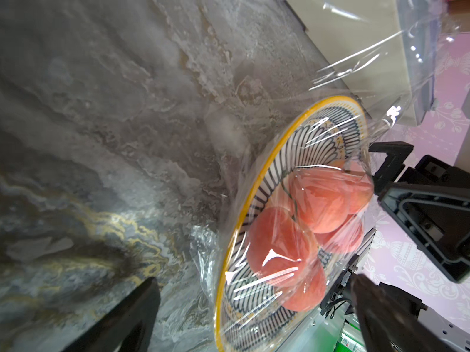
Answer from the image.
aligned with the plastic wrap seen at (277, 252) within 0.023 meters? Yes.
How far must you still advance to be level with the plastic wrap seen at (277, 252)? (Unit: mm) 21 millimeters.
